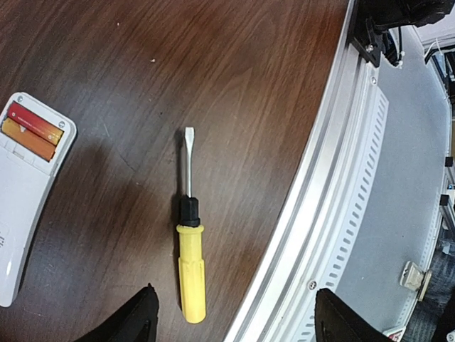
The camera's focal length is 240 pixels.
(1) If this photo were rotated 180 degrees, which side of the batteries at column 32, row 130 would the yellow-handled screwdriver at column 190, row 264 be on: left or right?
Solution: Left
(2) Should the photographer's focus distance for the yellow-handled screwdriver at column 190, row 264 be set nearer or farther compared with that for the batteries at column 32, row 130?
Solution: Farther
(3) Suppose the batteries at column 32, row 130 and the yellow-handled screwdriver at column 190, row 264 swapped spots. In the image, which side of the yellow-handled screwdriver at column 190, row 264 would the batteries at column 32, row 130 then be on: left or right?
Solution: Right
